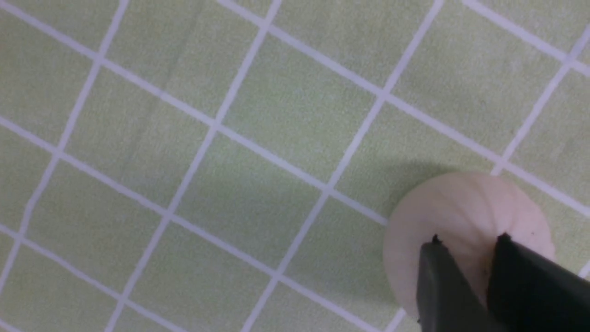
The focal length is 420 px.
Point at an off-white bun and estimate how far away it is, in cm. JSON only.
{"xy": [466, 206], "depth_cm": 12.5}
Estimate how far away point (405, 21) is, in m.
0.143
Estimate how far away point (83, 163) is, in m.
0.161
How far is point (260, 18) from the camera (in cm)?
14.7
